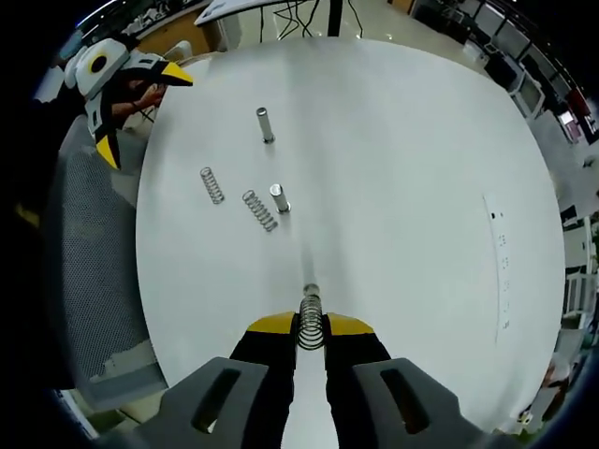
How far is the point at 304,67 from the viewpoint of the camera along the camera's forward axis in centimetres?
27.7

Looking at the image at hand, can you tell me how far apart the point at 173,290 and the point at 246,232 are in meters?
0.131

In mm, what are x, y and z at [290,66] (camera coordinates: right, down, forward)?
(-32, -301, 278)

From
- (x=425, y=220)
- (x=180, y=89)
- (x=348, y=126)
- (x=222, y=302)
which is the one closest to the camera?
(x=222, y=302)

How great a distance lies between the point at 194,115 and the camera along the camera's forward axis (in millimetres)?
256

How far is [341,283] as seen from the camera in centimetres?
21.2

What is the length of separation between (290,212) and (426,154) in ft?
0.721

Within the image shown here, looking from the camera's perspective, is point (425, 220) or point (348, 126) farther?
point (348, 126)

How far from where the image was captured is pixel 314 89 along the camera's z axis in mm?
264

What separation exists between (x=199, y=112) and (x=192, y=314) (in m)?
0.312

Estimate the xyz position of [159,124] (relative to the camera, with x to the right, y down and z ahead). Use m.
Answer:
(-0.278, -0.195, 0.256)

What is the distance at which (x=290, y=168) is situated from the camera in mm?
236

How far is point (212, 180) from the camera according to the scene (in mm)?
232

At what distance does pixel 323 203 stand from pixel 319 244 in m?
0.048

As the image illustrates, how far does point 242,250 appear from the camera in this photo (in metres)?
0.218

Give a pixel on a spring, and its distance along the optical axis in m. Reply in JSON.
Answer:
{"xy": [309, 323], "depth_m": 0.112}

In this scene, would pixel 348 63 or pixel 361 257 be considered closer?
pixel 361 257

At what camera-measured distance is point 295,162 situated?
0.238 meters
